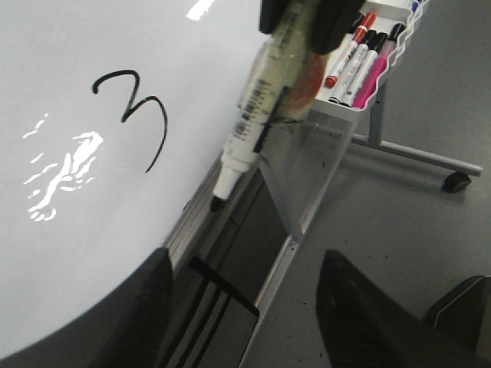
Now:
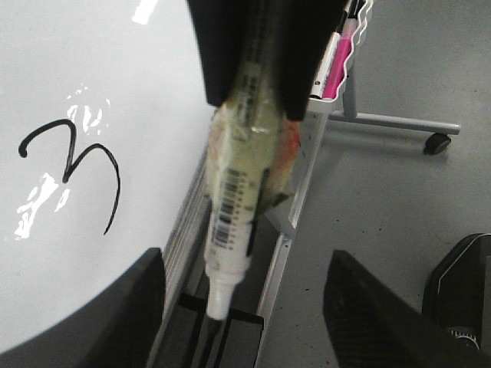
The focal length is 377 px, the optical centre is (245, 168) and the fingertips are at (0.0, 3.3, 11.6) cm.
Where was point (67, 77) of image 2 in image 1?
[141, 37]
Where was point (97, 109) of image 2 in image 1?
[159, 67]
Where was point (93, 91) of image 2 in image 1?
[159, 52]
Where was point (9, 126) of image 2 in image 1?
[88, 66]
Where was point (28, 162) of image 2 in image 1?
[97, 98]
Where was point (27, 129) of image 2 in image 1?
[102, 71]
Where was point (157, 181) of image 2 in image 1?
[197, 139]
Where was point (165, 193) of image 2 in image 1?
[201, 151]
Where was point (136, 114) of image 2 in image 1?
[190, 79]
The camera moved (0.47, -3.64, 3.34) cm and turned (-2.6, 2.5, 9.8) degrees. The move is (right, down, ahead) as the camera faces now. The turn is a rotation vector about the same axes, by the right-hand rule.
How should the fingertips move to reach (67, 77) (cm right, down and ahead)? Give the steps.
Same point in image 1: (141, 37)
Lens distortion: small
Without the rotation = (141, 37) rotated by (2.6, -2.5, -9.8) degrees = (98, 37)
Parallax in y = 37 − 77 = -40 px
Pixels from centre = 37 − 168 = -131 px
Depth = (focal length × move down − pixels from centre × move ahead) / parallax = (377 × (-3.64) − (-131) × 3.34) / (-40) = (-1372.28 − (-437.54)) / (-40) = -934.74 / (-40) = 23.4 cm
Right of the camera ≈ -10.9 cm
Down from the camera ≈ -5.5 cm
From the fingertips = (right, down, depth) − fingertips = (-10.9, -5.5, 23.4) − (0.0, 3.3, 11.6) = (-10.9, -8.8, 11.8) cm
Between the fingers? no
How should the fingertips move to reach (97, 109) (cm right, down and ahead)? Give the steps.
Same point in image 1: (159, 67)
Lens distortion: small
Without the rotation = (159, 67) rotated by (2.6, -2.5, -9.8) degrees = (122, 65)
Parallax in y = 65 − 109 = -44 px
Pixels from centre = 65 − 168 = -103 px
Depth = (focal length × move down − pixels from centre × move ahead) / parallax = (377 × (-3.64) − (-103) × 3.34) / (-44) = (-1372.28 − (-344.02)) / (-44) = -1028.26 / (-44) = 23.4 cm
Right of the camera = (x − centre x) × depth / focal length = (97 − 245) × 23.4 / 377 = -9.2 cm
Down from the camera = (y − centre y) × depth / focal length = (109 − 168) × 23.4 / 377 = -3.7 cm
From the fingertips = (right, down, depth) − fingertips = (-9.2, -3.7, 23.4) − (0.0, 3.3, 11.6) = (-9.2, -7.0, 11.8) cm
Between the fingers? no
